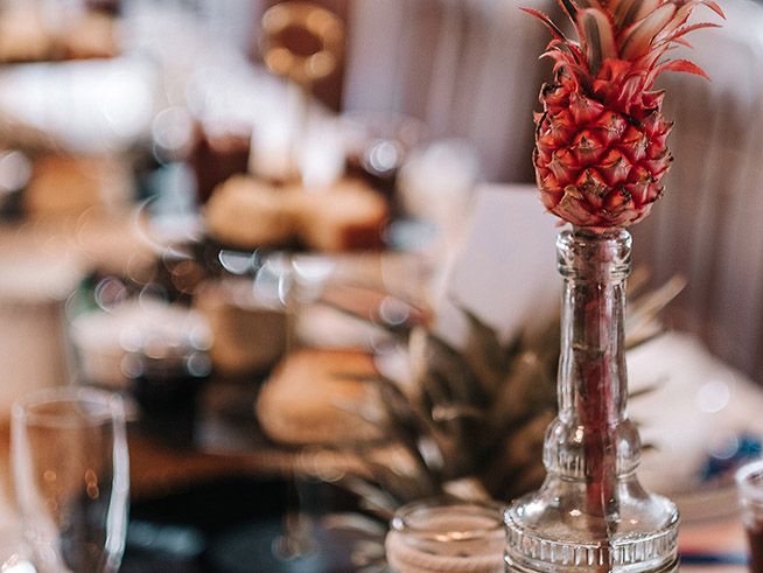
Query: Measure how far the mini pineapple at (622, 23) and the pastry at (317, 398) are from each other.
Result: roughly 0.470 m
Query: What is the longest measurement of the glass rim at (65, 396)?
Result: roughly 0.055 m
Query: Judging by the image, how wide do you think the pastry at (317, 398) is?
Result: roughly 0.074 m
Query: the depth at the mini pineapple at (622, 23)?
Result: roughly 0.907 m
Query: Which one is more in the foreground, the pastry at (317, 398) or the glass rim at (65, 396)?
Result: the glass rim
